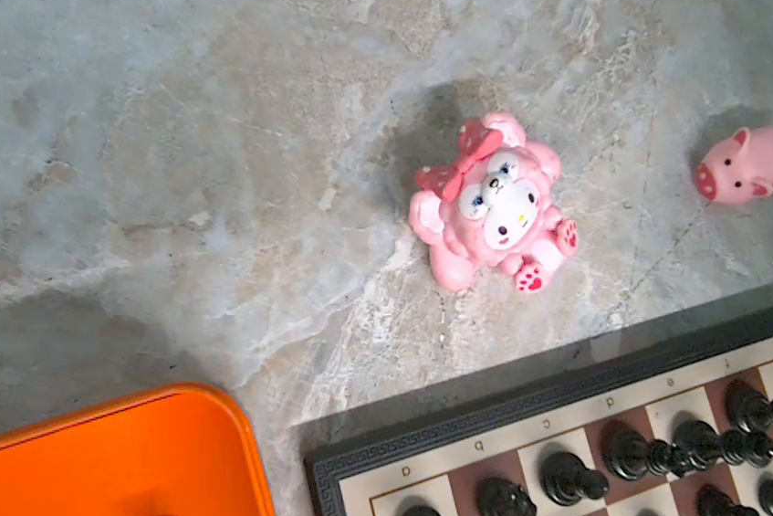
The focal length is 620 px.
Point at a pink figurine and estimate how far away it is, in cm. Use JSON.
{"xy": [486, 216], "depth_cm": 24.2}
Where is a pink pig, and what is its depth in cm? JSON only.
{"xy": [748, 163], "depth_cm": 29.1}
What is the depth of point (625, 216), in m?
0.300
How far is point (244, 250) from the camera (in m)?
0.256
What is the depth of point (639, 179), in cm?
30.6
